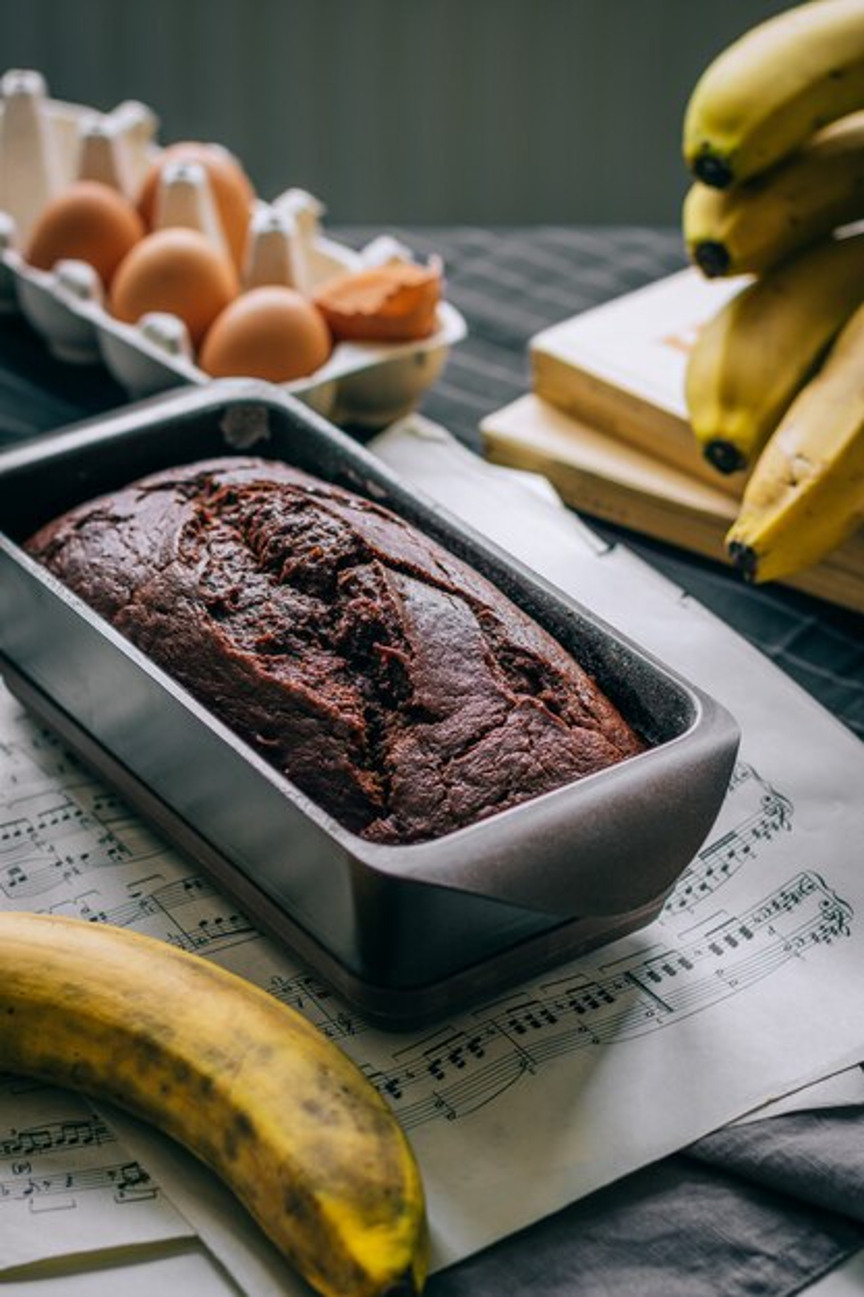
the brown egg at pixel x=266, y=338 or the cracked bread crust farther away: the brown egg
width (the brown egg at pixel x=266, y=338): 4.7 cm
